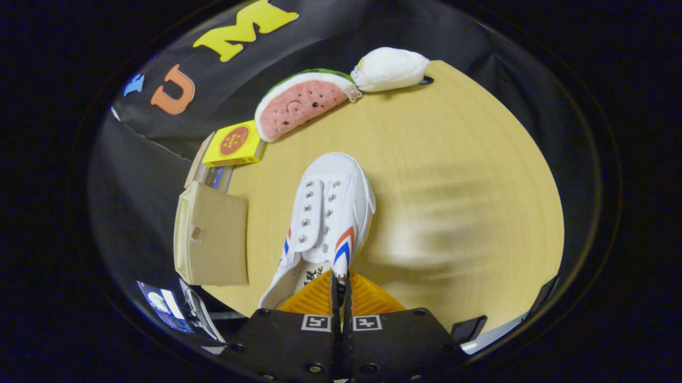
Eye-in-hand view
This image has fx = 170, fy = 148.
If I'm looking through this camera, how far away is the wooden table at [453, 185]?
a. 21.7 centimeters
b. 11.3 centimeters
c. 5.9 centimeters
a. 21.7 centimeters
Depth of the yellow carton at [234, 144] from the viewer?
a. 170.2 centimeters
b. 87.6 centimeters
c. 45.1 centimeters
c. 45.1 centimeters
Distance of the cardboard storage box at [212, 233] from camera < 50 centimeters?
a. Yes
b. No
a. Yes
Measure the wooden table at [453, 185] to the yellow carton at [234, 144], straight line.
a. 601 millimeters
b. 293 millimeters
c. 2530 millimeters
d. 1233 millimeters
a. 601 millimeters
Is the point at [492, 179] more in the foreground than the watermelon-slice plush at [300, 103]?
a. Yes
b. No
a. Yes
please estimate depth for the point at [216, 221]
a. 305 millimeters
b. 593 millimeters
a. 305 millimeters
